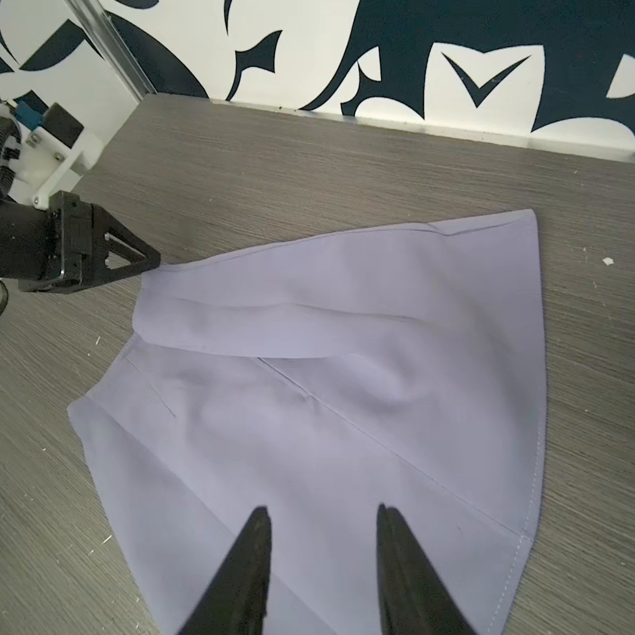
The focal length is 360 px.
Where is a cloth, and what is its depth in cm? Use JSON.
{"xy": [325, 380], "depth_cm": 32.9}
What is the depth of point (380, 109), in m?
0.471
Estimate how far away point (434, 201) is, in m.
0.384
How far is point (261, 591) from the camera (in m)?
0.083
